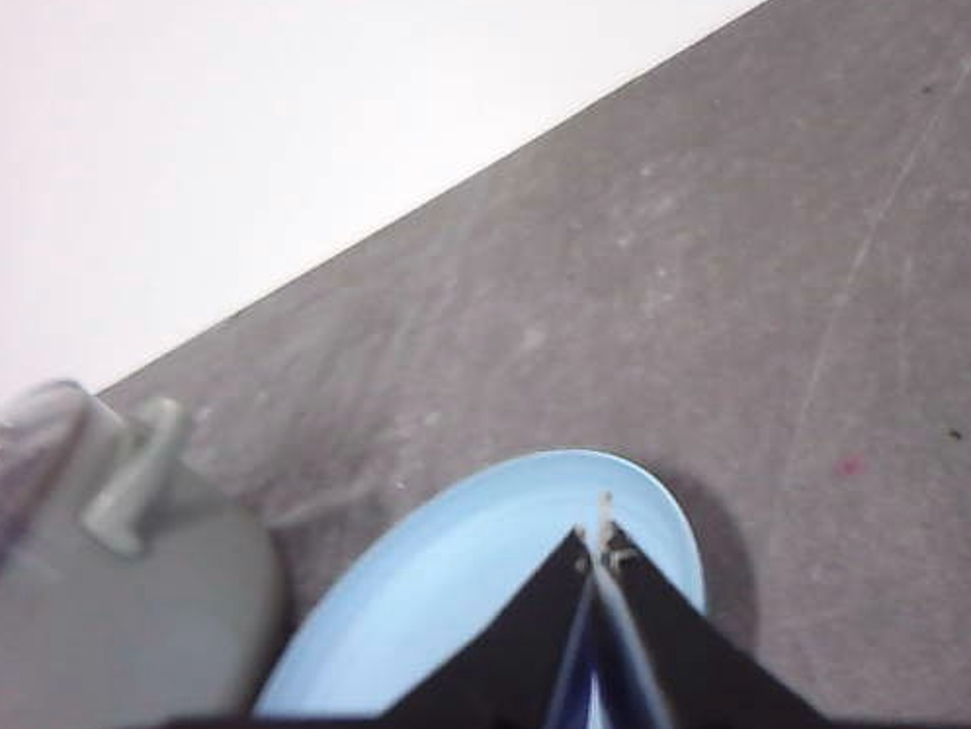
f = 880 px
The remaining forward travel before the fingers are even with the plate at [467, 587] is 0.202 m.
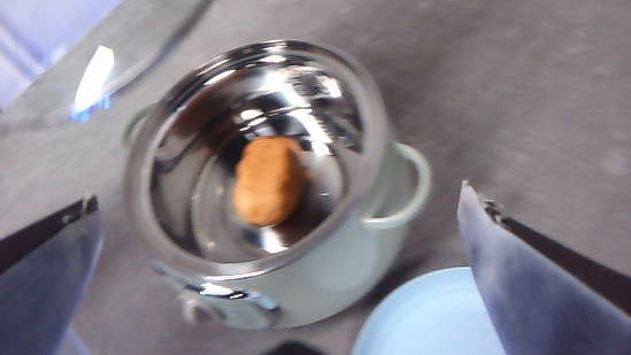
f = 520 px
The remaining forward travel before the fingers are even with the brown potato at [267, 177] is 0.286 m.
